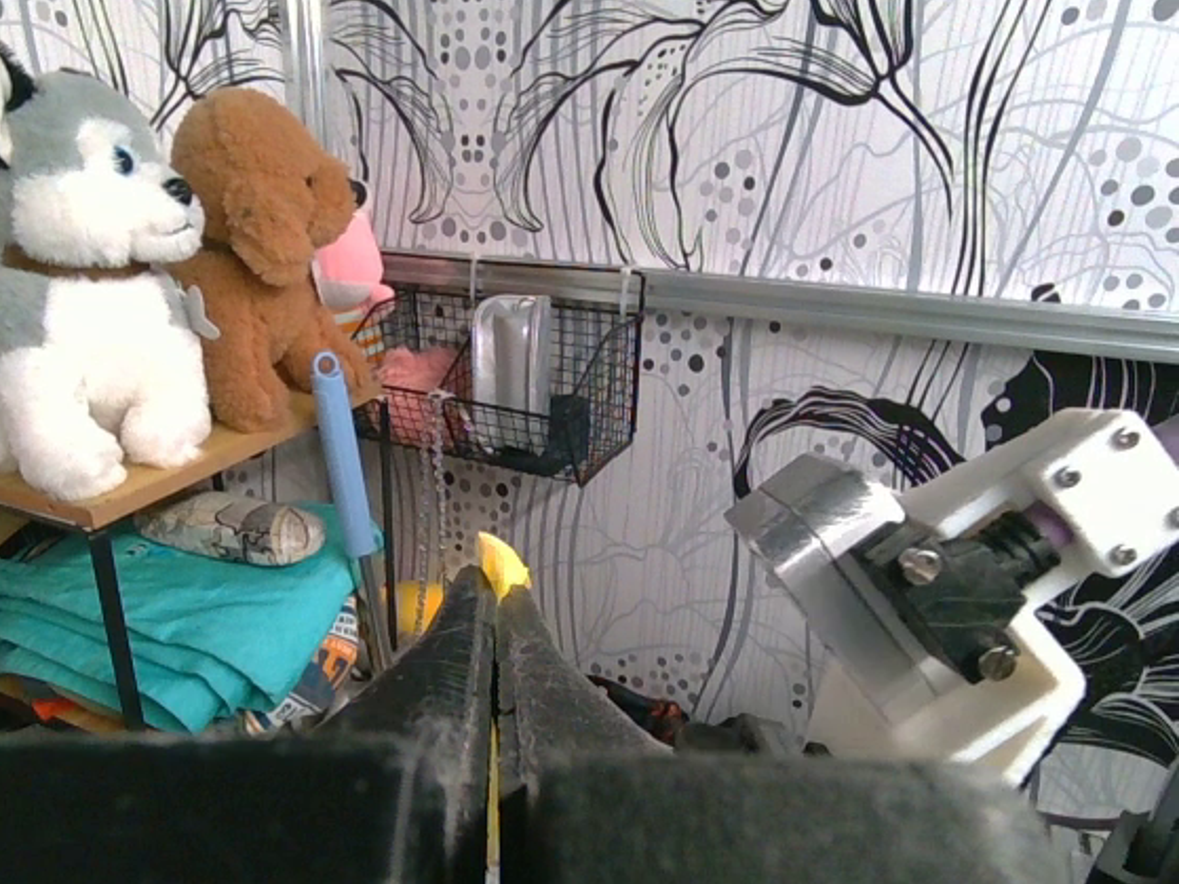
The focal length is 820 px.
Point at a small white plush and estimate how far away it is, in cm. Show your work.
Position in the image: (79, 370)
Opposite edges: (78, 74), (81, 498)
Span in the image = √((81 - 78)² + (498 - 74)²) = 424 px
True span ≈ 23.1 cm
Depth = focal length · true span / span in the image = 820 · 23.1 / 424 = 44.7 cm
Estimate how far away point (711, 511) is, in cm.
79.7
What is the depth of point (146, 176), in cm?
45.4
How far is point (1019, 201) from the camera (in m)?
0.582
